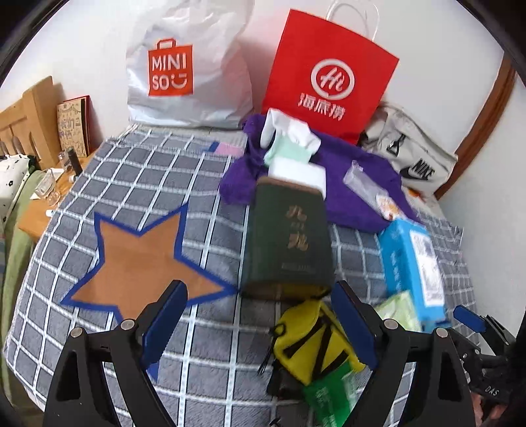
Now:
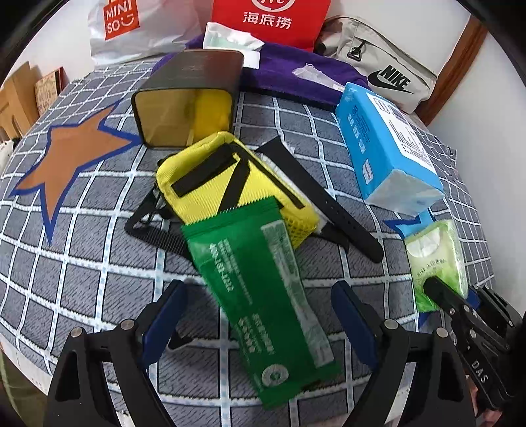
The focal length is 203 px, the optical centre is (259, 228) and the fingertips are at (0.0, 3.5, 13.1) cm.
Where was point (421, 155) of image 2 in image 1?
[437, 293]
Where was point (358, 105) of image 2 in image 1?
[403, 250]
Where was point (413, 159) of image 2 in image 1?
[431, 304]
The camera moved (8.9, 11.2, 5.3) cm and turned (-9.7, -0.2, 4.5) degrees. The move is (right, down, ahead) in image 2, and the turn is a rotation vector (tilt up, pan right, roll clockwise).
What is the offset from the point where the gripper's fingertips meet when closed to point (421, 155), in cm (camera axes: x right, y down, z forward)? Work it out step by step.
Match in image 1: (437, 293)
Lens distortion: too large to triangulate
Estimated depth: about 14.7 cm
Right of the camera: about 16.6 cm
Down from the camera: about -7.5 cm
Offset = (right, down, depth) - fingertips = (16.6, -7.5, 14.7) - (0.0, 3.5, 13.1) = (16.6, -11.0, 1.6) cm
If I closed now, would that point be between the fingertips? no
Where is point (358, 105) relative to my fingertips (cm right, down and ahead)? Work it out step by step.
Match in image 1: (403, 250)
Lens distortion: too large to triangulate
Estimated depth: about 17.2 cm
Right of the camera: about 10.9 cm
Down from the camera: about -13.5 cm
Offset = (right, down, depth) - fingertips = (10.9, -13.5, 17.2) - (0.0, 3.5, 13.1) = (10.9, -17.0, 4.1) cm
If I closed now, would that point be between the fingertips? no
